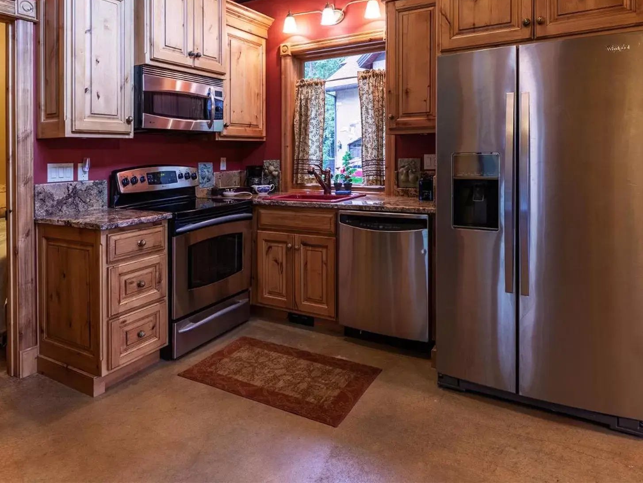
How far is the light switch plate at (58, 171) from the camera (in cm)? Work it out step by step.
Opposite edges: (47, 172), (73, 172)
True size ~ 16.2 cm
Apparent size = 73 - 47 = 26 px
Focal length ~ 450 px
Distance = focal length * true size / apparent size = 450 * 16.2 / 26 = 280.4 cm
